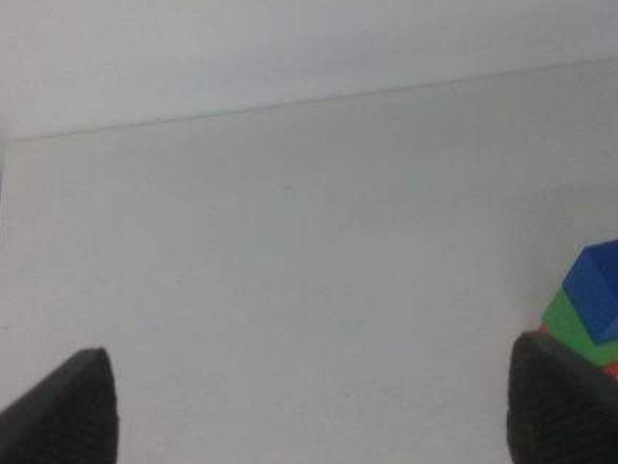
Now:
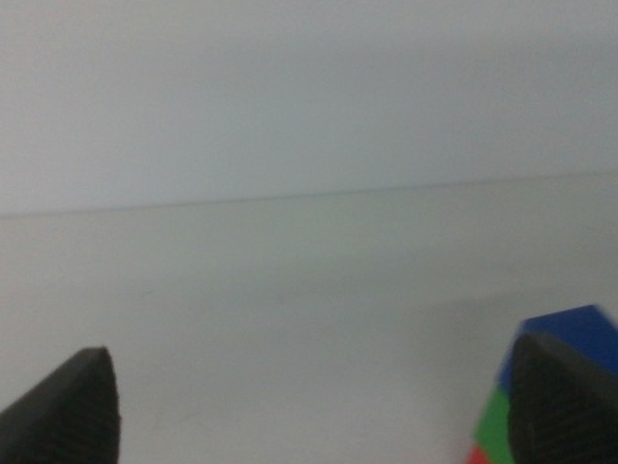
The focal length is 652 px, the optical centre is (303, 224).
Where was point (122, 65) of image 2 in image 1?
out of view
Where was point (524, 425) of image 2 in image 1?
on the gripper
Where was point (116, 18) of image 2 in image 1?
out of view
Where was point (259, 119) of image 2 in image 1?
[384, 26]
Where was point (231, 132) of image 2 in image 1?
[359, 40]
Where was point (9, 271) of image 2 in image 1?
[188, 173]
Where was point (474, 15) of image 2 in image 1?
out of view
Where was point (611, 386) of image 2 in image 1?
on the gripper
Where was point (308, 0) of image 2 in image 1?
out of view
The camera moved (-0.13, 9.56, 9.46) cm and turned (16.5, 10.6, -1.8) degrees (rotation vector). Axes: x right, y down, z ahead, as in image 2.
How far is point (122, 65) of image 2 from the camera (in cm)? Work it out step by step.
In image 1: out of view, so can't triangulate
Depth ≈ 53.9 cm
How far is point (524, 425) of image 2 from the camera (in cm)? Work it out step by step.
In image 1: it moves with the camera, so can't triangulate
Depth ≈ 11.1 cm
